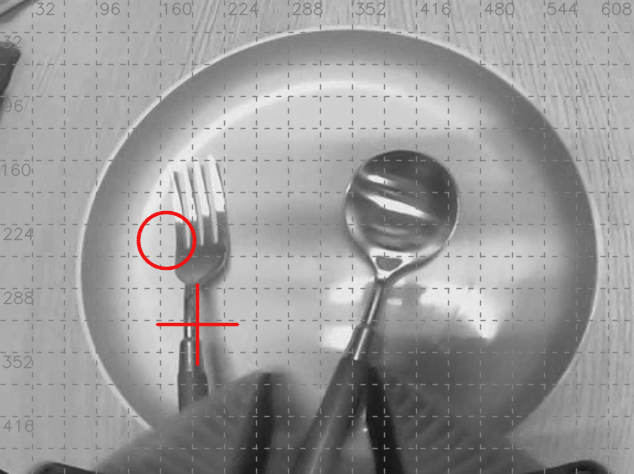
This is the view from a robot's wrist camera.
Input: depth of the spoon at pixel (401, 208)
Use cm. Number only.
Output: 16.5
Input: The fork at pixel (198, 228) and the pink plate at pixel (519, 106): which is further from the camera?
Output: fork
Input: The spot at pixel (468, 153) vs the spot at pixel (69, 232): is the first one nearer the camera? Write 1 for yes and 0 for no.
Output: 1
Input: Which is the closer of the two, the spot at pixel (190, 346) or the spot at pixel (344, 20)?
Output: spot at pixel (190, 346)
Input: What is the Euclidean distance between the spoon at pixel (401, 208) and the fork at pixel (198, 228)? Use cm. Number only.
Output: 8.3
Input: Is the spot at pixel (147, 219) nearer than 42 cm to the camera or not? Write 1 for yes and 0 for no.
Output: 1
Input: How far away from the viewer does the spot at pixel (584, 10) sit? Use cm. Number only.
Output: 18.7
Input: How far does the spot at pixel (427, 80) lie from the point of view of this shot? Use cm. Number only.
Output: 17.0
